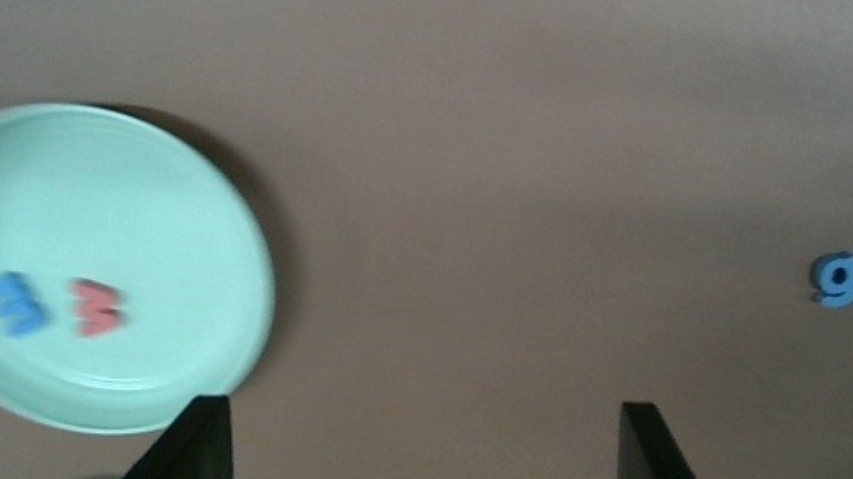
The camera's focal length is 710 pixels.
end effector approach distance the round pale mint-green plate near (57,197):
9.3 inches
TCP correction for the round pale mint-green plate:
left by 8.8 inches, then up by 1.1 inches
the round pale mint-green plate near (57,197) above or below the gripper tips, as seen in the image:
above
